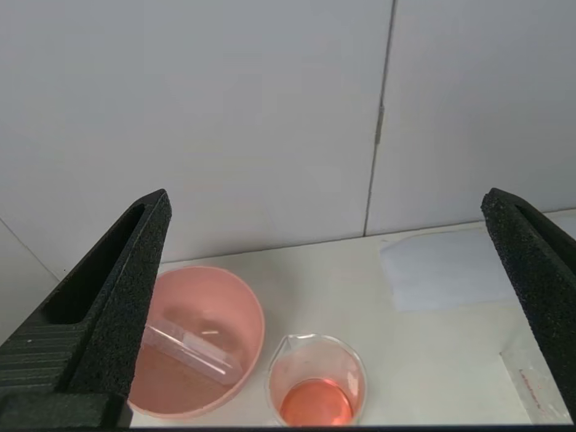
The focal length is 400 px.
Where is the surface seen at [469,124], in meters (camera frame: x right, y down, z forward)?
(0.189, -0.095, 0.405)

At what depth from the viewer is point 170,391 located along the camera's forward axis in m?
0.40

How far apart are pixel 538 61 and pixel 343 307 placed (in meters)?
0.32

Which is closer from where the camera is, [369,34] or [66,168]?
[369,34]

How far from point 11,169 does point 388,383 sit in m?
0.42

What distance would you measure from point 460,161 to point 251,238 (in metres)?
0.27

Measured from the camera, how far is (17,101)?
0.33 m

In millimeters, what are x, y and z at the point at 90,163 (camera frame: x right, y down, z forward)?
(-189, -50, 383)

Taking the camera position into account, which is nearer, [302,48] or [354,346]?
[302,48]

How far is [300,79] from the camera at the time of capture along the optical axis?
346mm

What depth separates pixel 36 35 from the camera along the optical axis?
0.960 ft

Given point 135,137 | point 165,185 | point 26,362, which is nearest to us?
point 26,362

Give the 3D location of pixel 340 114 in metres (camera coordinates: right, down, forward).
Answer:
(0.051, -0.097, 0.380)

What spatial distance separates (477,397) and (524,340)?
8.6cm

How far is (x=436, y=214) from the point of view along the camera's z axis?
51.3cm

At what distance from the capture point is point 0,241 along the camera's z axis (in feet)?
1.44

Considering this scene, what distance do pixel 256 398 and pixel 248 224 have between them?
19.4cm

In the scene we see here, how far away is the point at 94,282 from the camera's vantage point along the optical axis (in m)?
0.09

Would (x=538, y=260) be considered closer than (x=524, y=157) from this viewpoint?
Yes

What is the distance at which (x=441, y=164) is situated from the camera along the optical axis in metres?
0.45

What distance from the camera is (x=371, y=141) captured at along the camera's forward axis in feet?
1.34

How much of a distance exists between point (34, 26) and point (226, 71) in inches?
5.50

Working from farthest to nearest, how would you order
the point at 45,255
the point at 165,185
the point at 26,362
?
1. the point at 45,255
2. the point at 165,185
3. the point at 26,362
